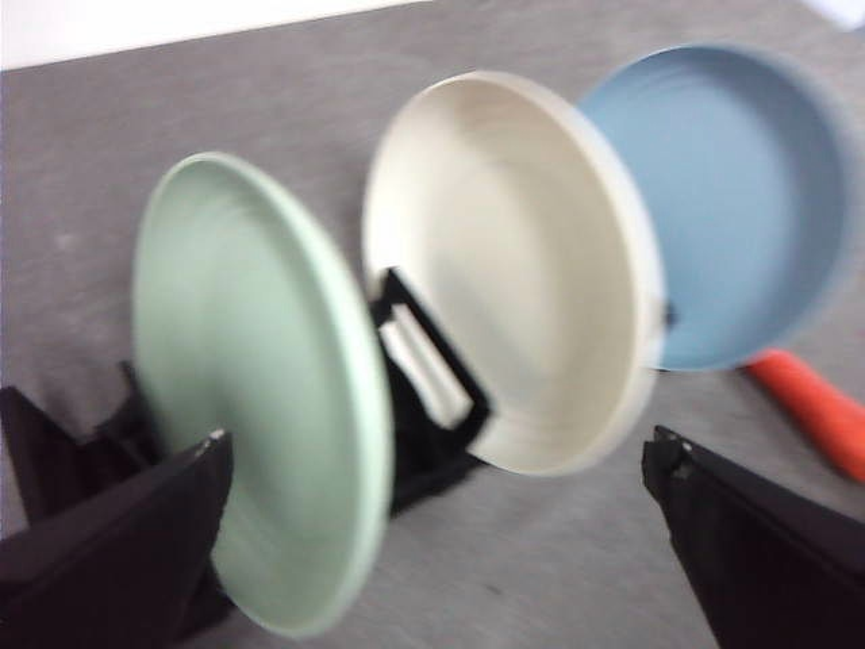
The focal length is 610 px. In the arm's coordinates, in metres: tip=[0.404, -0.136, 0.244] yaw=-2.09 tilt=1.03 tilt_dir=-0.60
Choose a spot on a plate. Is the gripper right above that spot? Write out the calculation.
Plate: at (257, 344)
Spot straight below the gripper: below the picture
Error right in the picture ≈ -0.068 m
Error up in the picture ≈ 0.101 m
Picture right, in the arm's axes = (cos(yaw), sin(yaw)) = (cos(-2.09), sin(-2.09)) = (-0.496, -0.868)
Picture up, in the arm's axes = (-sin(yaw), cos(yaw)) = (0.868, -0.496)
Move = error right × picture right + error up × picture up = -0.068 × (-0.496, -0.868) + 0.101 × (0.868, -0.496) = (0.121, 0.009) m
Target = tip + move = (0.404, -0.136) + (0.121, 0.009) = (0.525, -0.127) m
Distance to move = √(0.121² + 0.009²) = 0.121 m
Lined up (within 0.02 m)? 0.121 ≥ 0.02, so no
